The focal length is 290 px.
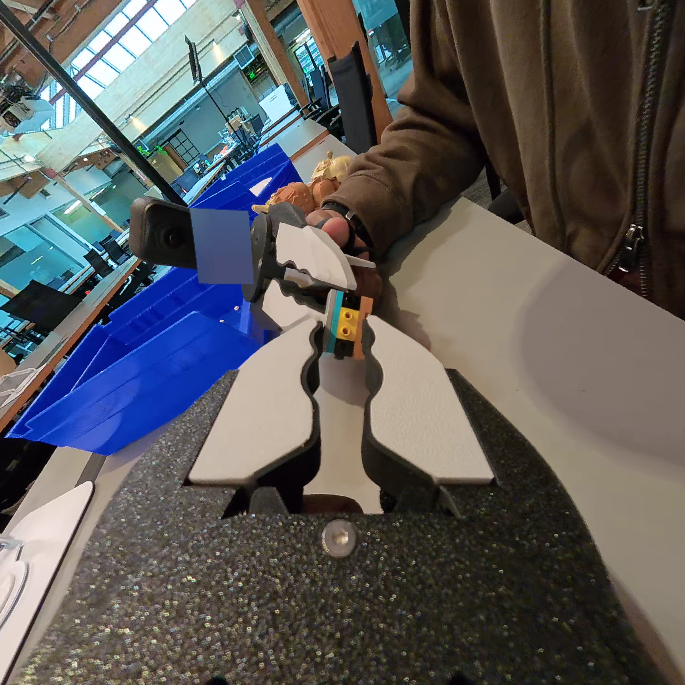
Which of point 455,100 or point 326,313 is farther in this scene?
point 455,100

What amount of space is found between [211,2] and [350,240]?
23.692ft

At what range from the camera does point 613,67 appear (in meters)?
0.156

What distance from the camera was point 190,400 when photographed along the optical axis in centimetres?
35.0

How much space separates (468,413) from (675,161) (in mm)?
186

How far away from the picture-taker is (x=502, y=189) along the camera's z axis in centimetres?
88.0

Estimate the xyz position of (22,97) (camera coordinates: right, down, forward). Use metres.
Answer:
(-4.431, -3.384, 3.977)

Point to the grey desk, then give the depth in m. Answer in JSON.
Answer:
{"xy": [519, 333], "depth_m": 0.204}

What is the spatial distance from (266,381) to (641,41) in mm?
232

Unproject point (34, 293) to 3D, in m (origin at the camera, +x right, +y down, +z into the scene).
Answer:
(-2.633, -0.420, 2.459)

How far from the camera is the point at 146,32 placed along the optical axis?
4731 mm

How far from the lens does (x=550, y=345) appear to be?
18.7 cm

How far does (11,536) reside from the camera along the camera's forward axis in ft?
1.239

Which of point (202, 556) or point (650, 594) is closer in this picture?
point (202, 556)

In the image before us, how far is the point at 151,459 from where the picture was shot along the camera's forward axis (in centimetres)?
6.7

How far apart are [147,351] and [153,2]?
740.3 cm

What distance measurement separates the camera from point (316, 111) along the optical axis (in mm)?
3588

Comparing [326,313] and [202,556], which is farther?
[326,313]
